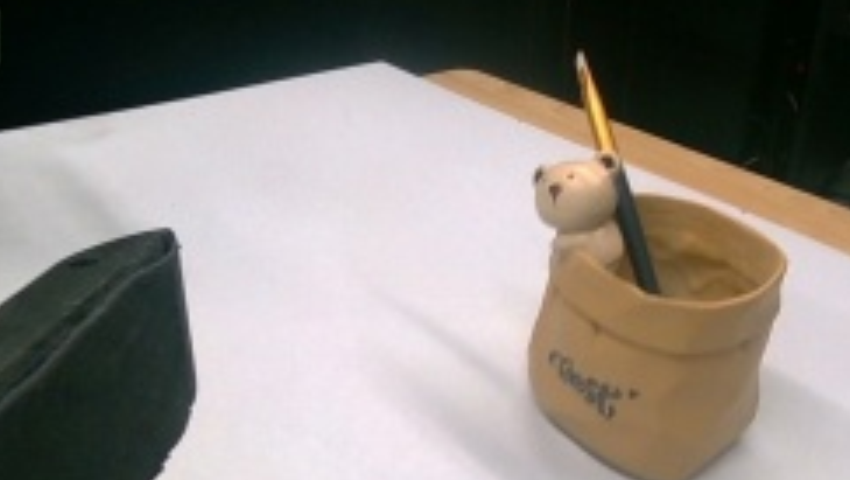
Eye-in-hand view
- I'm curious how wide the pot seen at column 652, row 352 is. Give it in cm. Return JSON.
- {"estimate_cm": 7.3}
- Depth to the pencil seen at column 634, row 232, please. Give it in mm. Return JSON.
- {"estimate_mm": 277}
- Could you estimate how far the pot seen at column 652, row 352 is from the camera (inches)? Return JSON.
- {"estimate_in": 9.4}
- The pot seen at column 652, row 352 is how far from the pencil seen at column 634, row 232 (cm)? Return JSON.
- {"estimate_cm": 5.2}
